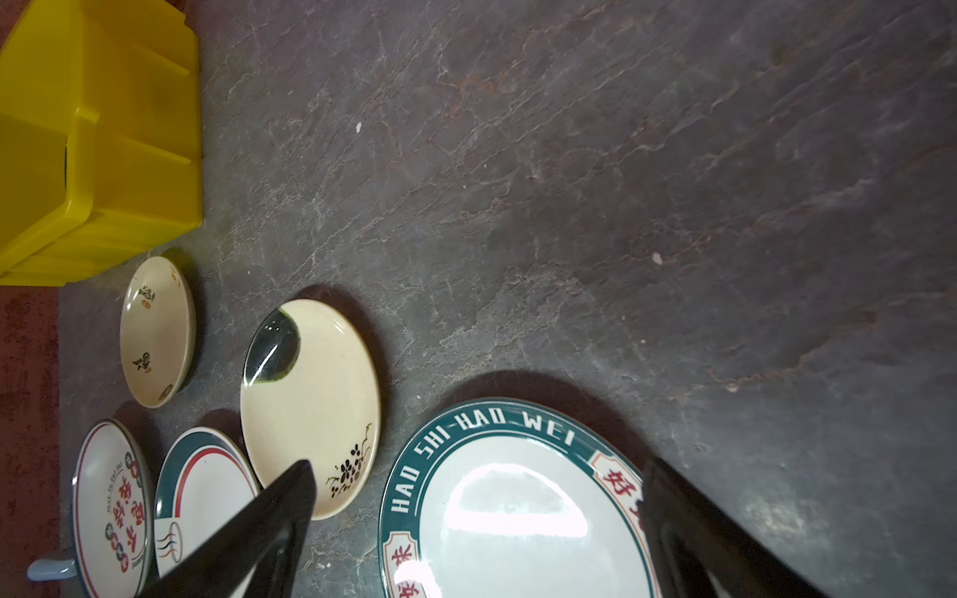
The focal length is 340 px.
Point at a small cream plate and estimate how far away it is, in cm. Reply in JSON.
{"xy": [157, 320], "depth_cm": 38.7}
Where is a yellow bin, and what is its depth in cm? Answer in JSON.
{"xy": [101, 181], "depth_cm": 28.5}
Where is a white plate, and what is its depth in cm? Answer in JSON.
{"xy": [513, 497], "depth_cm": 19.3}
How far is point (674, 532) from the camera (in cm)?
7.4
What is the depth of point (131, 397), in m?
0.414
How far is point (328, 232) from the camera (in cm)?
27.5
